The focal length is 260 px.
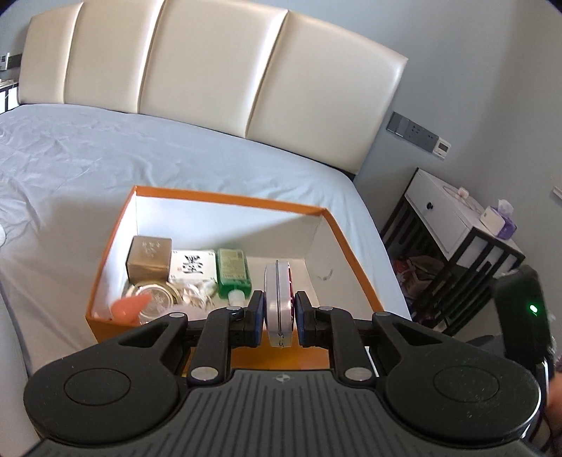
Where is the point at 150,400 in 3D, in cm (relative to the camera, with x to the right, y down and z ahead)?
(-3.1, 3.9, 4.6)

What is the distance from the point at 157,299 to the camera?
0.290m

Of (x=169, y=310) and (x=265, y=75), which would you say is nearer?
(x=169, y=310)

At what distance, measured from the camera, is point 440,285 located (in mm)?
822

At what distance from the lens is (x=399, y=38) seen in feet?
2.380

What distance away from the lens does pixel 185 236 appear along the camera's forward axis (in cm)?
38.6

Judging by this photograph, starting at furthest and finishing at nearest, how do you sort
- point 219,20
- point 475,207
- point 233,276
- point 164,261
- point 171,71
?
1. point 475,207
2. point 171,71
3. point 219,20
4. point 233,276
5. point 164,261

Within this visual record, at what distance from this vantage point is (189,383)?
0.187 ft

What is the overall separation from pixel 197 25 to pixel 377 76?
66.8 centimetres

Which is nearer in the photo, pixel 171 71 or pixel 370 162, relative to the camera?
pixel 171 71

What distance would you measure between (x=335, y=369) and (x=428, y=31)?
3.908ft

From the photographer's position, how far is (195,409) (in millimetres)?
47

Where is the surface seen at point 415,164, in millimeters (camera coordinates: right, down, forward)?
(597, -313, 1036)

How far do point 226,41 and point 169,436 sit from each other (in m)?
0.996

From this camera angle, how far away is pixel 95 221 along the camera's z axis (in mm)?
383

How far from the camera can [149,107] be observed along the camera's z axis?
2.793ft

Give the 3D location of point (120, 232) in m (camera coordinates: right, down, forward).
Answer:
(-0.188, -0.002, 0.264)

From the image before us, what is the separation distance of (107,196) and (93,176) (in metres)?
0.101

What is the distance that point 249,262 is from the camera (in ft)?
1.418

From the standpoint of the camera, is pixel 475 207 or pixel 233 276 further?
pixel 475 207

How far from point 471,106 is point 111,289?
1.349 metres

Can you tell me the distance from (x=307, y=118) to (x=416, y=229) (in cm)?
77.3

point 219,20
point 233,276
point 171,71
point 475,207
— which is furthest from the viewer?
point 475,207
